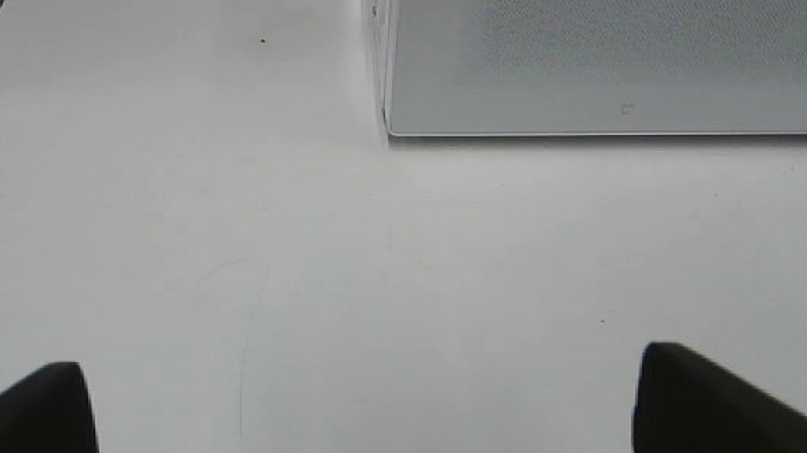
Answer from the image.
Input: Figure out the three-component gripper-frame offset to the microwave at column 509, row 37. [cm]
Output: right by 10.1, up by 3.7 and forward by 38.6
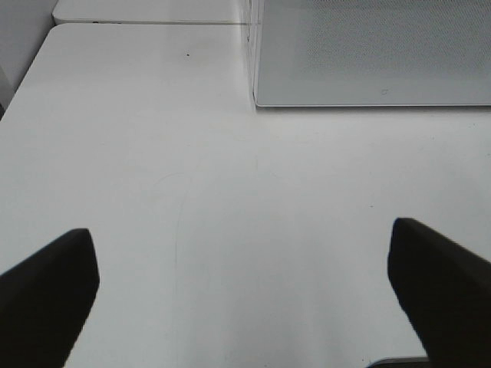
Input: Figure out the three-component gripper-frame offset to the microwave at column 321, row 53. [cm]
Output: right by 10.0, up by 3.8 and forward by 38.5
